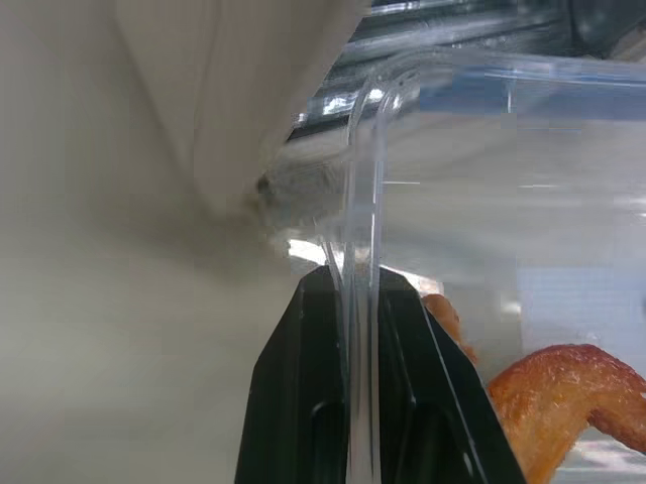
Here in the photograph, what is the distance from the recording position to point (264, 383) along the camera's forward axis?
6.3 centimetres

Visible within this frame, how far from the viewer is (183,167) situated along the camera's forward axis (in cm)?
15.6

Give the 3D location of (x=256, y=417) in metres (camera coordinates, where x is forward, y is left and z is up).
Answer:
(0.060, 0.010, -0.026)

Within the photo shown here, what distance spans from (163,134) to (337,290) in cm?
11.6

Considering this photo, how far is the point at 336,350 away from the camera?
0.06 metres

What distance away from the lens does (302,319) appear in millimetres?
70

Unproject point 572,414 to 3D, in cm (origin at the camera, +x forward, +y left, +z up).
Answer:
(11.8, -7.5, -5.2)

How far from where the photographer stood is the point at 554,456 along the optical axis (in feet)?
0.38

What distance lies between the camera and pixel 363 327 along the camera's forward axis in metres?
0.08

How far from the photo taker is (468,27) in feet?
0.59

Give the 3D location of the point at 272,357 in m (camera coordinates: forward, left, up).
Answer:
(0.067, 0.009, -0.019)

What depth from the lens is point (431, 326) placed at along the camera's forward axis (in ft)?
0.23

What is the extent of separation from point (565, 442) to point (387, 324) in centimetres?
8.9

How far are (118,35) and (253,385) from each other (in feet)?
0.53

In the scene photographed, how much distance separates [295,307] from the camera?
0.242 ft
